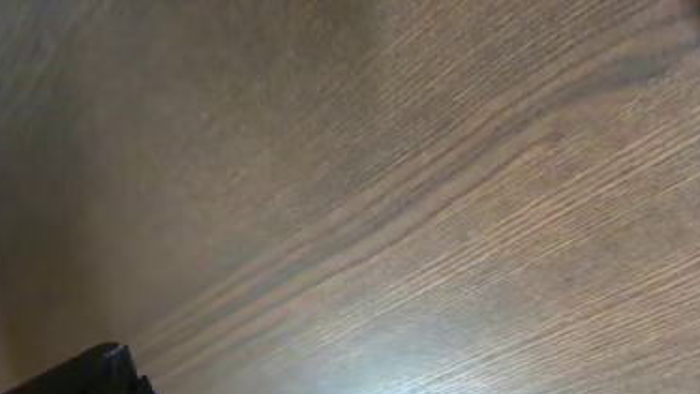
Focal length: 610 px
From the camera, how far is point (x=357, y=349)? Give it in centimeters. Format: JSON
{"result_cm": 31.6}
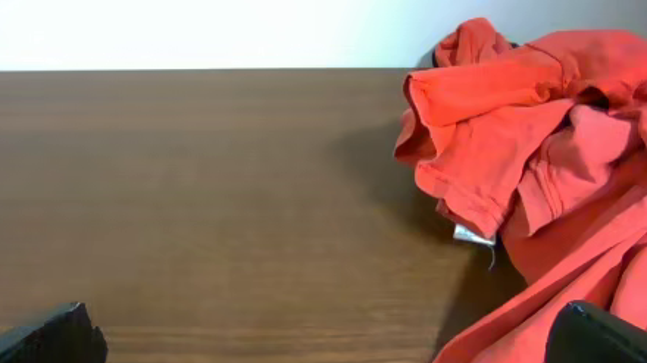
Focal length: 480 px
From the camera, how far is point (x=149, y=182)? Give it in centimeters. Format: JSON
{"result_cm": 39.8}
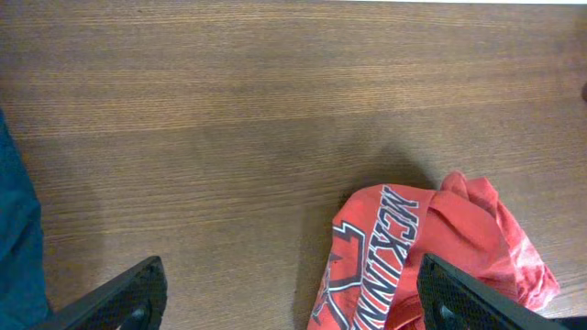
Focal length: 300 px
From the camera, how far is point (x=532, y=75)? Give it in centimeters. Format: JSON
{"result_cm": 42.7}
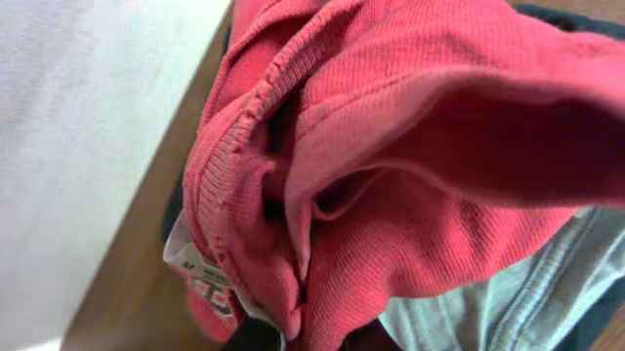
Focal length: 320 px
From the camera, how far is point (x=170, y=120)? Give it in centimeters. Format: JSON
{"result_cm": 33.6}
